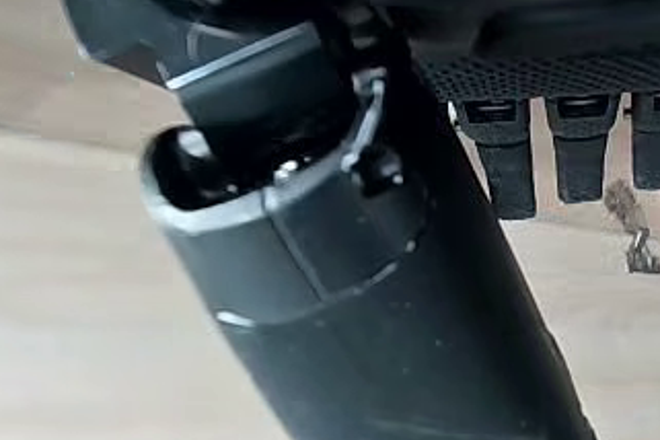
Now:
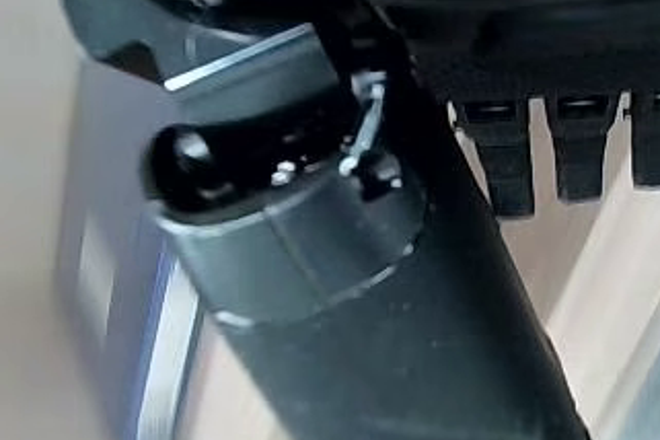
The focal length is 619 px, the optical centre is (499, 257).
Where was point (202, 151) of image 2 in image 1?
on the gripper
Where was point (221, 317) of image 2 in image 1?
on the gripper
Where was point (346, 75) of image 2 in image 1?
on the gripper
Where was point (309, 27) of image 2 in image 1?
on the gripper
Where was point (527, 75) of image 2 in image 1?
on the gripper
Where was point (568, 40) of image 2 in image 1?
on the gripper
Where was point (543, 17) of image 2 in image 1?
on the gripper
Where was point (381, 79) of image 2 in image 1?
on the gripper
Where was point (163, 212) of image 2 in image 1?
on the gripper
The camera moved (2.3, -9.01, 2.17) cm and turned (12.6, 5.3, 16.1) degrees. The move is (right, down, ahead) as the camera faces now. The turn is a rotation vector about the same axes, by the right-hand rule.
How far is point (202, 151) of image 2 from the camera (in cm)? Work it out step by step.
Match in image 1: it moves with the camera, so can't triangulate
Depth by eye: about 6.0 cm
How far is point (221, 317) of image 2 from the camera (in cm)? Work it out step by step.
Match in image 1: it moves with the camera, so can't triangulate
Depth by eye: about 5.9 cm
